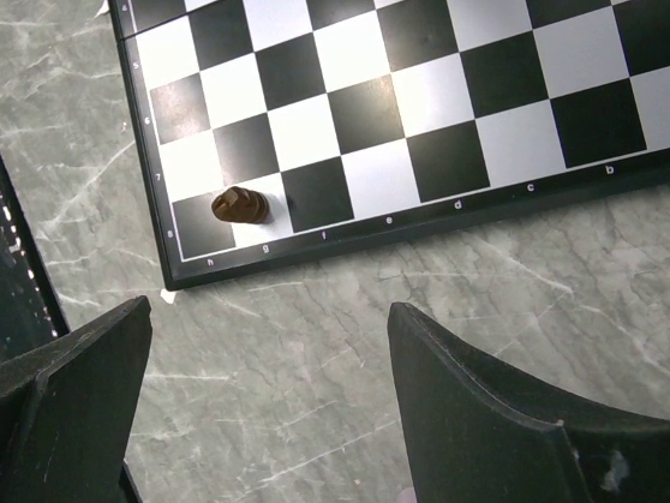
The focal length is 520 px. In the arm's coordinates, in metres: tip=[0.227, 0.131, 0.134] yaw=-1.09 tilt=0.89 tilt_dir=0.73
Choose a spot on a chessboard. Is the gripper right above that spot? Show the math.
Chessboard: at (428, 97)
Going straight down, the gripper lands at: (349, 281)
Error right in the image ≈ 0.041 m
Error up in the image ≈ 0.087 m
Image right, in the arm's axes = (cos(yaw), sin(yaw)) = (cos(-1.09), sin(-1.09)) = (0.462, -0.887)
Image up, in the arm's axes = (-sin(yaw), cos(yaw)) = (0.887, 0.462)
Move = error right × image right + error up × image up = 0.041 × (0.462, -0.887) + 0.087 × (0.887, 0.462) = (0.096, 0.004) m
New position = tip + move = (0.227, 0.131) + (0.096, 0.004) = (0.323, 0.135) m
Distance to move = √(0.096² + 0.004²) = 0.096 m
Lined up (within 0.02 m)? 0.096 ≥ 0.02, so no
